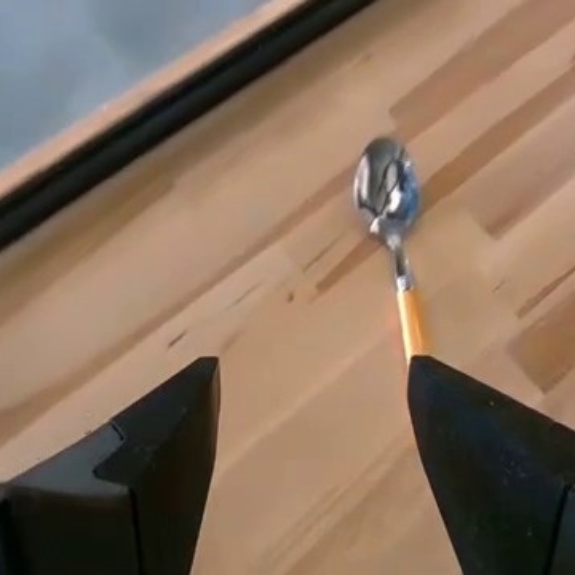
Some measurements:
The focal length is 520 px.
Is the spoon leftward or rightward of the gripper?
right
Along the gripper's forward direction, how far do the fingertips have left to the spoon (millimetres)?
approximately 237 millimetres
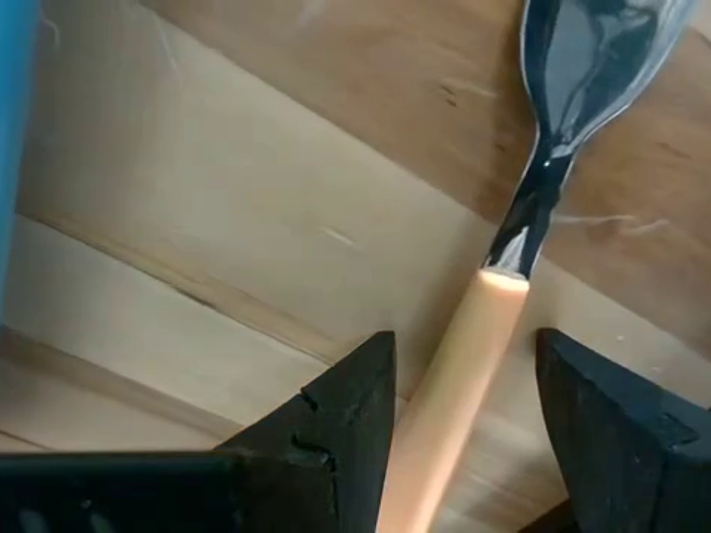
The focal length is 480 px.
Is the spoon leftward or rightward of the gripper?
right
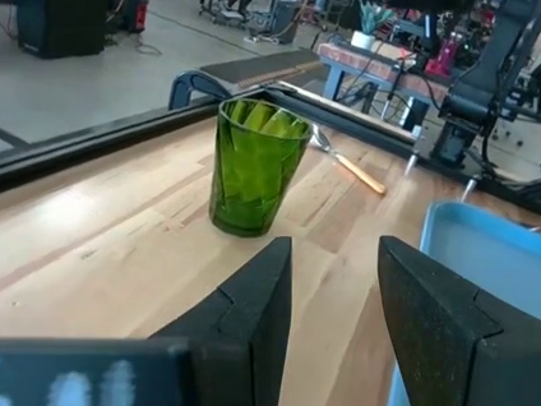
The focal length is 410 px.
Is the cup leftward or rightward of the gripper?
left
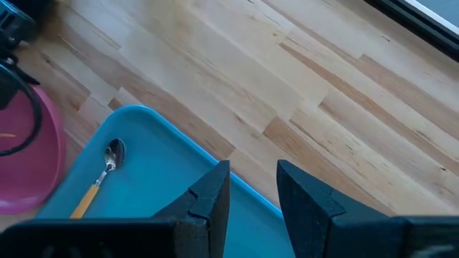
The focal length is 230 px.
Is the tray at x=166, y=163 leftward or rightward of the gripper?
left
